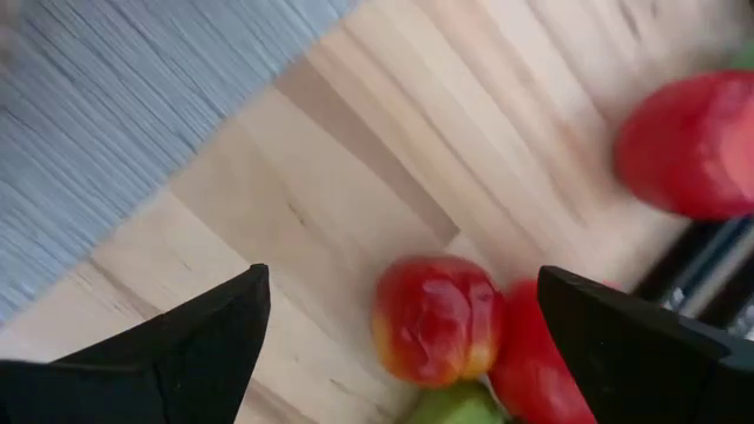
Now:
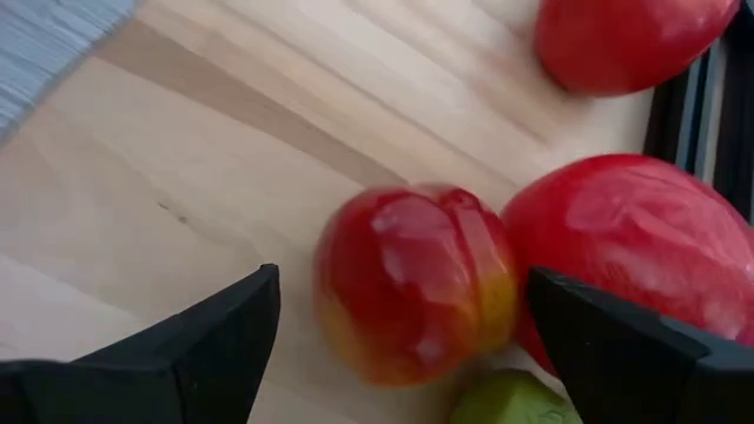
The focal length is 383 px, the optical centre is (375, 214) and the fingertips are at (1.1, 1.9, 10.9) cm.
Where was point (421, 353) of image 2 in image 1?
[421, 372]
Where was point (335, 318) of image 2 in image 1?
[380, 330]
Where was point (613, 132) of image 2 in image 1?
[646, 229]
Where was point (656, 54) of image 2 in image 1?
[698, 202]
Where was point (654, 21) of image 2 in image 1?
[704, 174]
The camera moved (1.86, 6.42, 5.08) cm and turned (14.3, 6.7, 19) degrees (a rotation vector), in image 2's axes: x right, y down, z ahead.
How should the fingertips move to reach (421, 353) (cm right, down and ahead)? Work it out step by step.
Same point in image 1: (421, 372)
Lens distortion: small
Corrected for the turn = (421, 372) rotated by (-14.3, -6.7, -19) degrees = (452, 473)
Disparity in y = 473 − 353 = 120 px
Pixels from centre = 473 − 214 = 259 px
Depth = (focal length × move down − pixels from centre × move ahead) / disparity = (383 × 6.42 − 259 × 5.08) / 120 = (2458.86 − 1315.72) / 120 = 1143.14 / 120 = 9.5 cm
Right of the camera = (x − centre x) × depth / focal length = (421 − 375) × 9.5 / 383 = 1.1 cm
Down from the camera = (y − centre y) × depth / focal length = (353 − 214) × 9.5 / 383 = 3.4 cm
From the fingertips = (right, down, depth) − fingertips = (1.1, 3.4, 9.5) − (1.1, 1.9, 10.9) = (0.0, 1.5, -1.4) cm
Between the fingers? maybe
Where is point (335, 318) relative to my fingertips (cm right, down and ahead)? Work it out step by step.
Same point in image 1: (380, 330)
Lens distortion: small
Corrected for the turn = (380, 330) rotated by (-14.3, -6.7, -19) degrees = (393, 442)
Disparity in y = 442 − 318 = 124 px
Pixels from centre = 442 − 214 = 228 px
Depth = (focal length × move down − pixels from centre × move ahead) / disparity = (383 × 6.42 − 228 × 5.08) / 124 = (2458.86 − 1158.24) / 124 = 1300.62 / 124 = 10.5 cm
Right of the camera = (x − centre x) × depth / focal length = (335 − 375) × 10.5 / 383 = -1.1 cm
Down from the camera = (y − centre y) × depth / focal length = (318 − 214) × 10.5 / 383 = 2.9 cm
From the fingertips = (right, down, depth) − fingertips = (-1.1, 2.9, 10.5) − (1.1, 1.9, 10.9) = (-2.2, 1.0, -0.4) cm
Between the fingers? maybe
